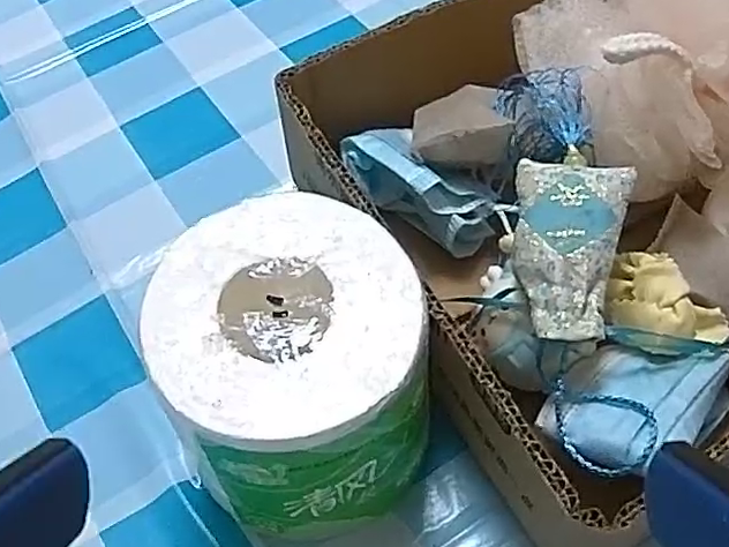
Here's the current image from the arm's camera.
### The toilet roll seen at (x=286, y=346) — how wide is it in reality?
93 millimeters

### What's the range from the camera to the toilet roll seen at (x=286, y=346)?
281 millimeters

